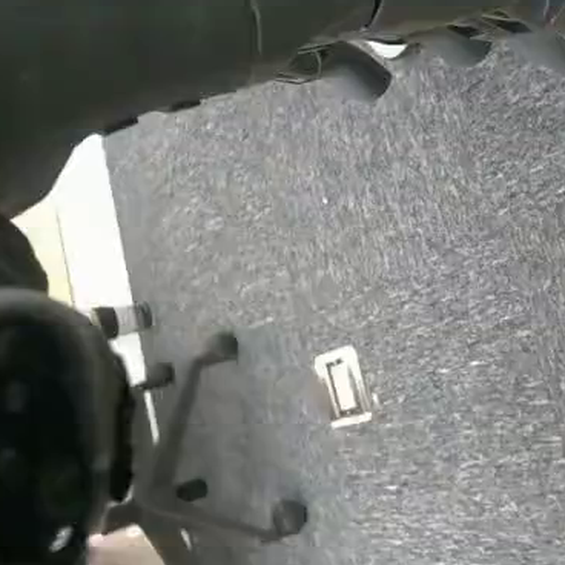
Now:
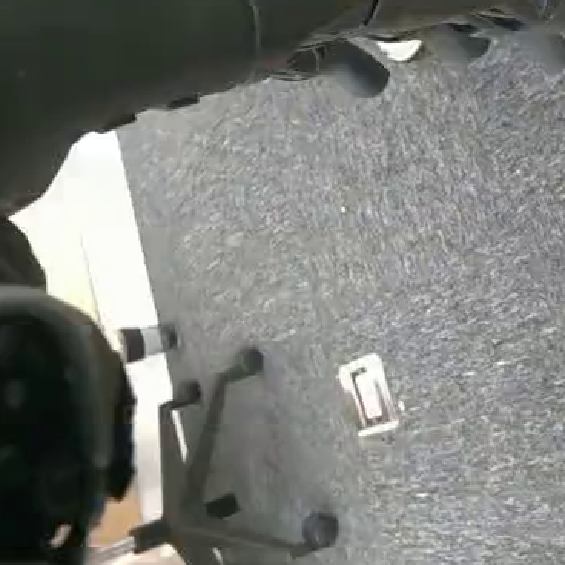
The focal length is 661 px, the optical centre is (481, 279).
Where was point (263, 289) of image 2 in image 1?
[241, 275]
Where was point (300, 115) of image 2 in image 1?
[284, 104]
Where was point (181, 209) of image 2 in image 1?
[161, 190]
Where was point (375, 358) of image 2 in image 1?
[350, 350]
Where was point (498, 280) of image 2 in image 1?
[475, 281]
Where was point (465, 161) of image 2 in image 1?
[449, 162]
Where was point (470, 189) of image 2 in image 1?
[452, 189]
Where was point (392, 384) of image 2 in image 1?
[366, 377]
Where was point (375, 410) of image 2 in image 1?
[349, 402]
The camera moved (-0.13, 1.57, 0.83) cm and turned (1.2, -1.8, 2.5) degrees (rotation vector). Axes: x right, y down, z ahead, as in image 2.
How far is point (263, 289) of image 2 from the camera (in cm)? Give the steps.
In image 1: (241, 275)
Lens distortion: small
Without the rotation = (241, 275) rotated by (-1.2, 1.8, -2.5) degrees = (265, 299)
Shift in y = 299 − 289 = 10 px
Pixels from centre = 299 − 279 = 20 px
Depth = (focal length × move down − pixels from centre × move ahead) ÷ shift = (661 × 1.57 − 20 × 0.83) ÷ 10 = (1037.77 − 16.6) ÷ 10 = 1021.17 ÷ 10 = 102.1 cm
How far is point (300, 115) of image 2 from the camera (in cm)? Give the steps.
In image 1: (284, 104)
Lens distortion: small
Without the rotation = (284, 104) rotated by (-1.2, 1.8, -2.5) degrees = (300, 128)
Shift in y = 128 − 115 = 13 px
Pixels from centre = 128 − 279 = -151 px
Depth = (focal length × move down − pixels from centre × move ahead) ÷ shift = (661 × 1.57 − (-151) × 0.83) ÷ 13 = (1037.77 − (-125.33)) ÷ 13 = 1163.1 ÷ 13 = 89.5 cm
